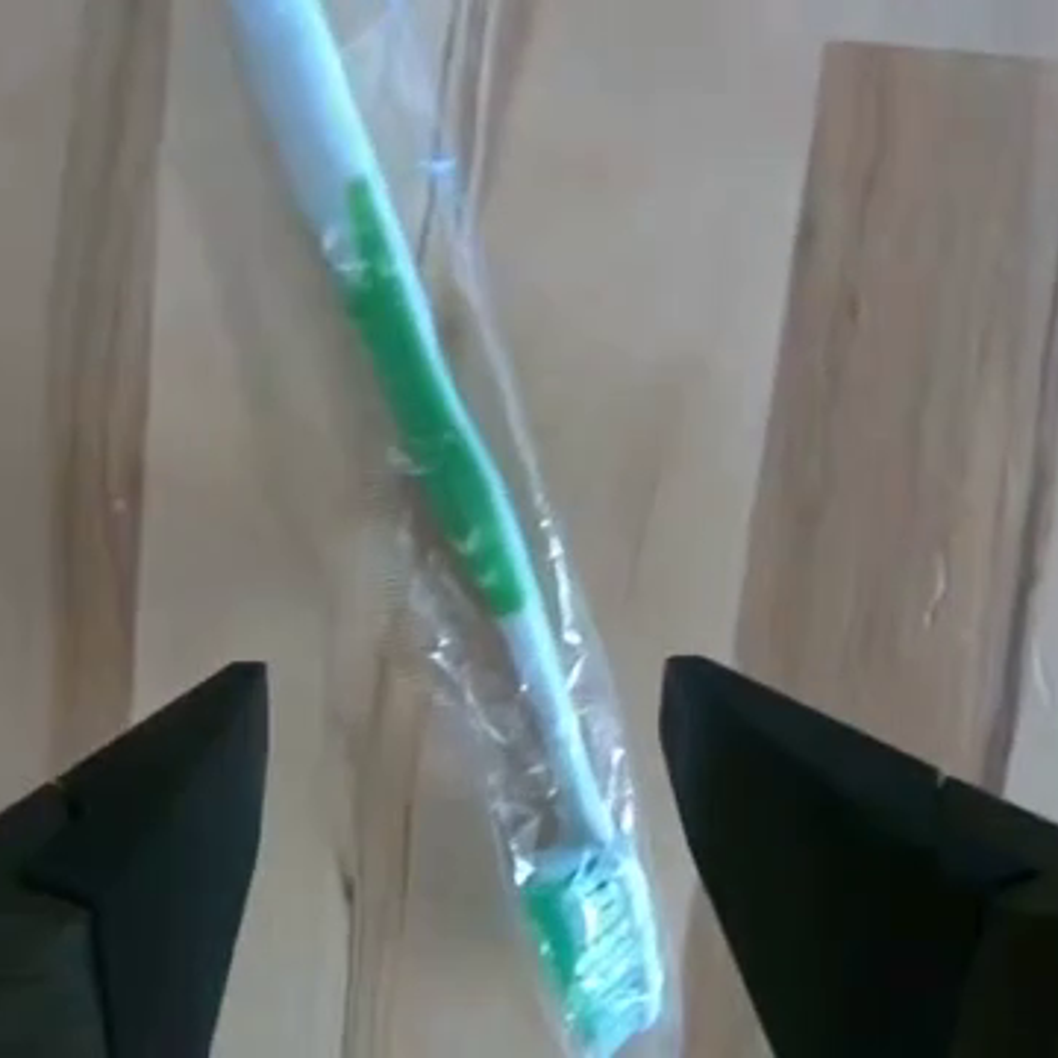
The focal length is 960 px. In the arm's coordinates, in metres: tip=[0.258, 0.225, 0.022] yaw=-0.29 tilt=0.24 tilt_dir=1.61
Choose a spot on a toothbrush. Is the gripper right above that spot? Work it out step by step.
Toothbrush: pixel (586, 886)
Spot straight below the gripper: (481, 632)
Offset right in the picture ≈ 0.016 m
Offset up in the picture ≈ -0.036 m
Picture right, in the arm's axes = (cos(yaw), sin(yaw)) = (cos(-0.29), sin(-0.29)) = (0.958, -0.286)
Picture up, in the arm's axes = (-sin(yaw), cos(yaw)) = (0.286, 0.958)
Move = offset right × picture right + offset up × picture up = 0.016 × (0.958, -0.286) + (-0.036) × (0.286, 0.958) = (0.005, -0.039) m
Target = tip + move = (0.258, 0.225) + (0.005, -0.039) = (0.263, 0.186) m
Distance to move = √(0.005² + (-0.039)²) = 0.039 m
Lined up (within 0.02 m)? 0.039 ≥ 0.02, so no
